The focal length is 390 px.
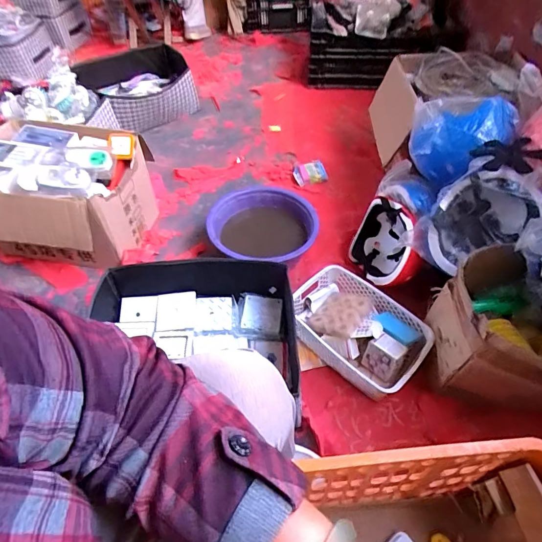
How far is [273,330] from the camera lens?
2.912 ft

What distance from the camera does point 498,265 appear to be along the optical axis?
2.503ft

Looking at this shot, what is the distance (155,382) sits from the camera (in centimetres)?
29.5

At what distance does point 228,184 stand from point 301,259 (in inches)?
15.52

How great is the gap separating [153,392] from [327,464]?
0.967ft

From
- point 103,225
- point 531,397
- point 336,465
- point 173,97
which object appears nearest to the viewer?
point 336,465

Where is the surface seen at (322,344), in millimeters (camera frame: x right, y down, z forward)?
(109, 157, 831)

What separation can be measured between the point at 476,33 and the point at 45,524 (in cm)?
198.7

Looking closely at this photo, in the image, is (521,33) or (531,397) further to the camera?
(521,33)

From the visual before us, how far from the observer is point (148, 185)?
44.71 inches

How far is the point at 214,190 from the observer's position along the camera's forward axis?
51.60 inches

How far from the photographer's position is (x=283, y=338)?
88.8 centimetres

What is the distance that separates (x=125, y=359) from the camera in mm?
291

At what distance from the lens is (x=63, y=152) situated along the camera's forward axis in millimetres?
987

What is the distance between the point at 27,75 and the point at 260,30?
4.038 feet

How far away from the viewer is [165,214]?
1.265 metres

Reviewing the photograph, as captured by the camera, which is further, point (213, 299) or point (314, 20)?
point (314, 20)

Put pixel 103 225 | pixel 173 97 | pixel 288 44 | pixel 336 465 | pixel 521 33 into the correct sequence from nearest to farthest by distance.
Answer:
1. pixel 336 465
2. pixel 103 225
3. pixel 521 33
4. pixel 173 97
5. pixel 288 44

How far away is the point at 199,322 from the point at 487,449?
606mm

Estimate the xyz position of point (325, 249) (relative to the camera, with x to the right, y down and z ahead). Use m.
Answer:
(0.157, -0.063, 1.121)

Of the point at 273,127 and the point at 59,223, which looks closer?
the point at 59,223

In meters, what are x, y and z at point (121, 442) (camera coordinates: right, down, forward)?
(-0.105, 0.121, 0.274)

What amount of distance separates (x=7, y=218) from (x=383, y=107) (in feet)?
3.664
